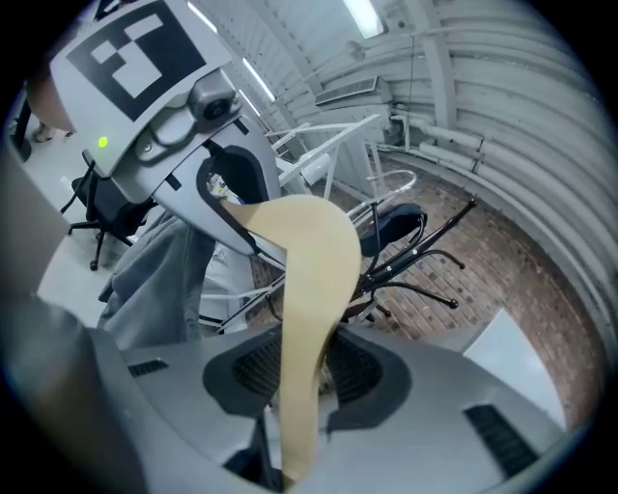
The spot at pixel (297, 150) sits 1.420 m from the camera.
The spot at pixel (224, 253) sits 1.090 m from the camera.
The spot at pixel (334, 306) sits 0.088 m from the camera.
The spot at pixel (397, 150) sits 1.171 m from the camera.
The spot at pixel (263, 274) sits 1.346 m from the camera.
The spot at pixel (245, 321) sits 1.129 m from the camera.
